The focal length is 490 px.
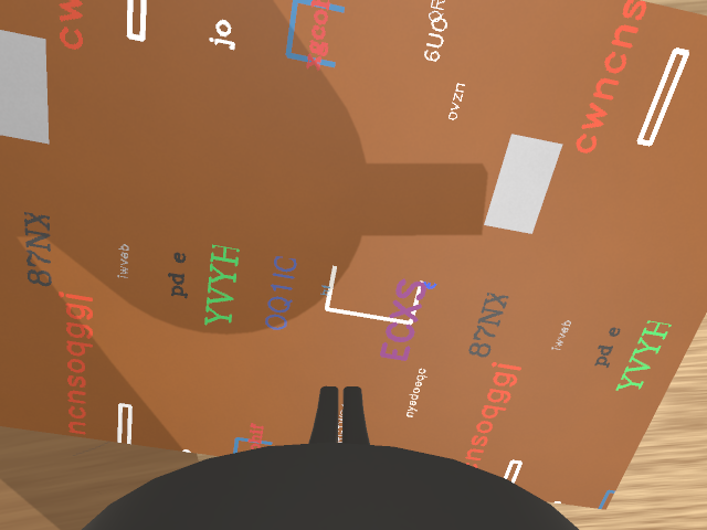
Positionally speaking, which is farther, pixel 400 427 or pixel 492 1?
pixel 400 427

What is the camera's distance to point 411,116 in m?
0.127

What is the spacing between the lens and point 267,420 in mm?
162

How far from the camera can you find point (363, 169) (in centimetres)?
13.2

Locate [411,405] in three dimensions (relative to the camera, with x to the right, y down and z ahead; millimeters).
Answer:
(19, 47, 161)

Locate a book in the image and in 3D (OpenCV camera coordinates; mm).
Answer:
[354,224], at (0, -11, 138)

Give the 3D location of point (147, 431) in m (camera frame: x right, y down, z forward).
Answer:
(-0.069, 0.056, 0.163)

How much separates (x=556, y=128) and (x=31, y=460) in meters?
0.220

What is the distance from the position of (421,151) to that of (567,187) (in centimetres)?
4.2

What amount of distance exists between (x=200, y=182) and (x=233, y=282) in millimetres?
30

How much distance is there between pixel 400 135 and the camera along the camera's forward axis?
12.9 cm

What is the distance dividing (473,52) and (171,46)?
2.96 inches

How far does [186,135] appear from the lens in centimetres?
12.8

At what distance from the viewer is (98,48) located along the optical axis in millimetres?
120

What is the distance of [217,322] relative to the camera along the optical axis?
0.486ft

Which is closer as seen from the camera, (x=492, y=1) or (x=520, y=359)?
(x=492, y=1)

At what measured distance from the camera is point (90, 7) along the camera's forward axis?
0.117m
